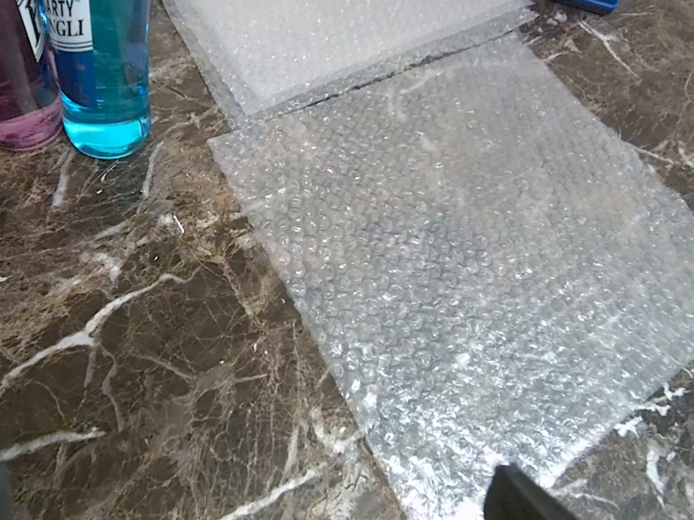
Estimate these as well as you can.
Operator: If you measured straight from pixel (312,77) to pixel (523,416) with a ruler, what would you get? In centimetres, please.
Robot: 24.8 centimetres.
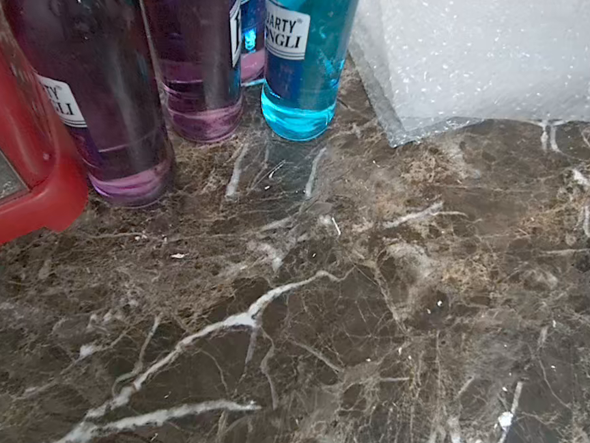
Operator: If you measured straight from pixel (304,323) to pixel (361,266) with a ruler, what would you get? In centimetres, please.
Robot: 5.1 centimetres.
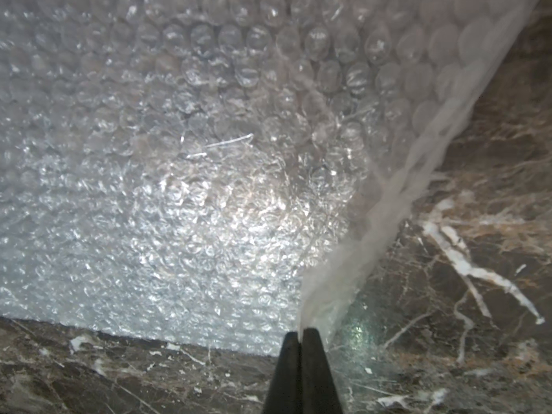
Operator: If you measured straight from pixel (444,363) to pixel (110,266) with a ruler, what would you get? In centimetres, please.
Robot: 19.9 centimetres.
